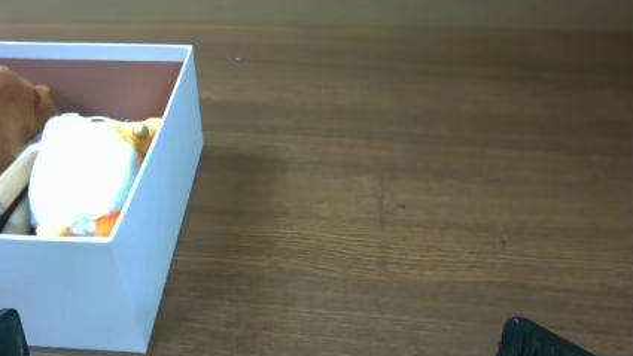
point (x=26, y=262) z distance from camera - 0.206 m.
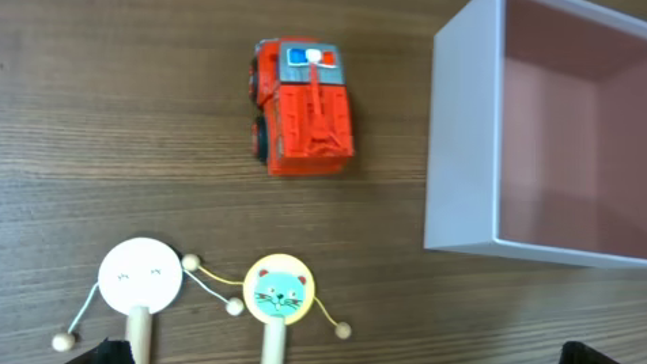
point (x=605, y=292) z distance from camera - 0.396 m.
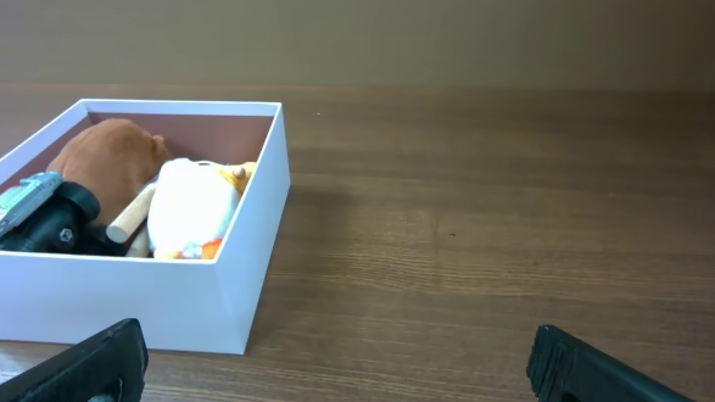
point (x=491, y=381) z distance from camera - 0.253 m.
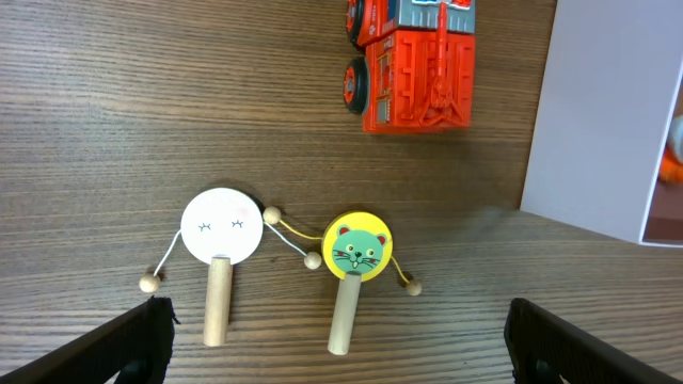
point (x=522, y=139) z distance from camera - 0.265 m.
